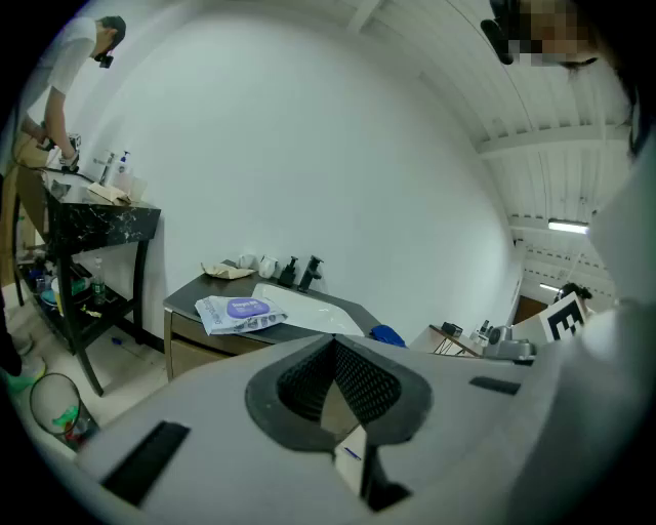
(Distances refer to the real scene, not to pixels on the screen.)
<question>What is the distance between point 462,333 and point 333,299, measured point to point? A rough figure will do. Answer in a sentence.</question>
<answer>The vector from point 462,333 to point 333,299 has a length of 1.83 m.</answer>
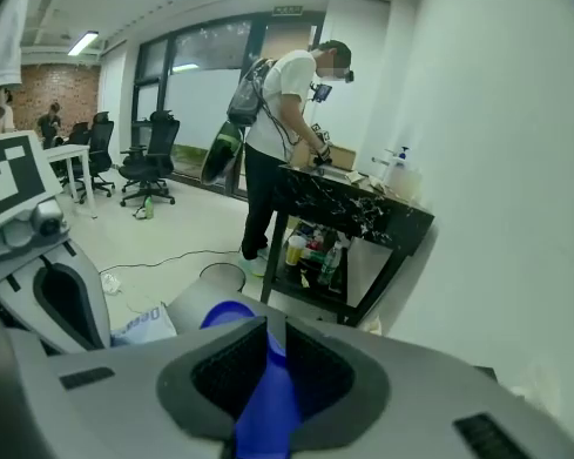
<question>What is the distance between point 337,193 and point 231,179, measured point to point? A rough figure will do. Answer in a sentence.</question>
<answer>The vector from point 337,193 to point 231,179 has a length of 2.12 m.</answer>
